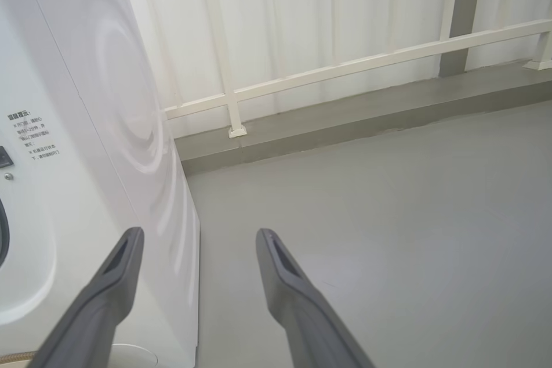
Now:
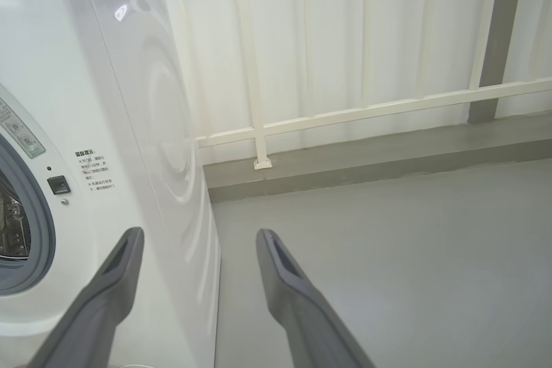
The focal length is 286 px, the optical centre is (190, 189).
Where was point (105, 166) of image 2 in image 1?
[44, 129]
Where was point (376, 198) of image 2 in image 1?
[351, 157]
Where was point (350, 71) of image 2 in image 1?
[321, 27]
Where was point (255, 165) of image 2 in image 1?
[230, 133]
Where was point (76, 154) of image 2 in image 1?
[9, 118]
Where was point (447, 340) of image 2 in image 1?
[426, 289]
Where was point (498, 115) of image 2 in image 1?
[468, 67]
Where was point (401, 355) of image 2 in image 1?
[381, 308]
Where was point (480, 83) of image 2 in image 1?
[451, 34]
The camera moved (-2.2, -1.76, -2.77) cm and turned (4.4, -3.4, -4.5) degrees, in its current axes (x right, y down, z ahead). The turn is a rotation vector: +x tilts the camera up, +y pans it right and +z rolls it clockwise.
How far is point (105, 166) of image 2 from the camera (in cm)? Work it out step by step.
Same point in image 1: (44, 129)
Lens distortion: small
With the camera's turn undone = (44, 129) rotated by (-4.4, 3.4, 4.5) degrees = (71, 143)
Shift in x = 71 - 105 = -34 px
Pixels from centre = 71 - 190 = -119 px
Depth = (focal length * move right - pixels from centre * move ahead) / shift = (286 * (-2.2) - (-119) * (-2.77)) / (-34) = (-629.2 - 329.63) / (-34) = -958.83 / (-34) = 28.2 cm
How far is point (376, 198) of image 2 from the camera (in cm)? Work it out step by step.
Same point in image 1: (351, 157)
Lens distortion: small
With the camera's turn undone = (351, 157) rotated by (-4.4, 3.4, 4.5) degrees = (375, 192)
Shift in y = 192 - 198 = -6 px, too small to triangulate
Depth ≈ 86.7 cm
